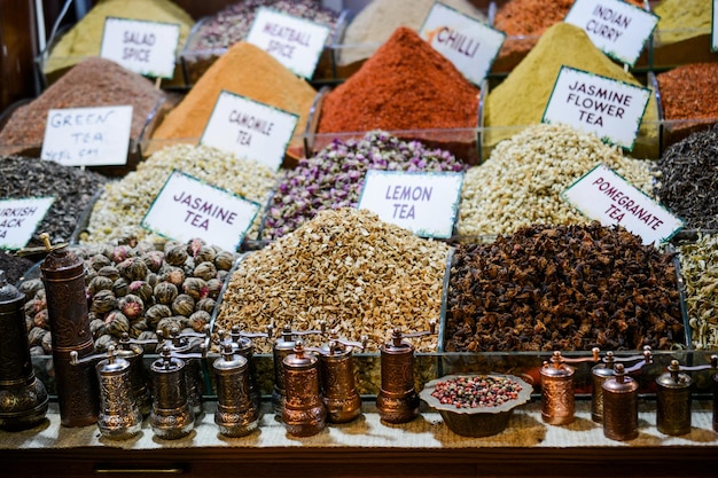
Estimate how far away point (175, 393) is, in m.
1.98
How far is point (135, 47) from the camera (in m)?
3.90
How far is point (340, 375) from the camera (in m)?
1.98
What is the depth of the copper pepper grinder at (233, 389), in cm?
196.9
